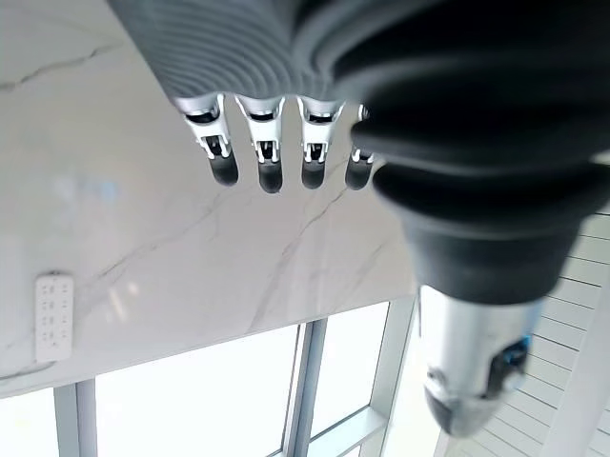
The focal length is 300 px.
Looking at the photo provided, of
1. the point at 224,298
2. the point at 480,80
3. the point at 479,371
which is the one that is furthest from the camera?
the point at 224,298

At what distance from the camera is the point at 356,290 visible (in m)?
1.395

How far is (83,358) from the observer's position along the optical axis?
760 mm

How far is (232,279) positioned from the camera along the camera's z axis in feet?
3.179

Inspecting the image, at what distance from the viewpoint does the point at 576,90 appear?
0.047m

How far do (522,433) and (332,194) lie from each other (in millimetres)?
1570

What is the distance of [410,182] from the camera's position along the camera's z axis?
6.7cm

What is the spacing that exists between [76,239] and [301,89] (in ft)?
2.692

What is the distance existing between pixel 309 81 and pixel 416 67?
0.029m

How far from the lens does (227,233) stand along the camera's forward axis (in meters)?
0.918

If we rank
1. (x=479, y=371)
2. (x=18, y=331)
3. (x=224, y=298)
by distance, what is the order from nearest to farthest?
1. (x=479, y=371)
2. (x=18, y=331)
3. (x=224, y=298)

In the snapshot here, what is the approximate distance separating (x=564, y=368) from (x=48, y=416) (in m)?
1.950

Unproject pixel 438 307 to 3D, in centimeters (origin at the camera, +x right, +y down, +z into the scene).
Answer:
(3.4, 1.7, 7.9)

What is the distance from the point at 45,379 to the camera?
72.0 centimetres

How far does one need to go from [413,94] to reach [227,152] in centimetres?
12.4

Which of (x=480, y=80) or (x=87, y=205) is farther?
(x=87, y=205)

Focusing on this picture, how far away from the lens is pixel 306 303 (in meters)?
1.212

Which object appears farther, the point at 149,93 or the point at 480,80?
the point at 149,93

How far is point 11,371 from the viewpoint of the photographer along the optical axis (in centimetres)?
67.5

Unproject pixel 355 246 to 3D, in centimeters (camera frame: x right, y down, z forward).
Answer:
(19.8, 0.3, 131.1)

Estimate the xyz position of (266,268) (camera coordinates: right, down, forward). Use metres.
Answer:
(-0.157, 0.079, 1.042)

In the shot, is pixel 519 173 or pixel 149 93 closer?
pixel 519 173

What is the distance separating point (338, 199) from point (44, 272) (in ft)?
2.953
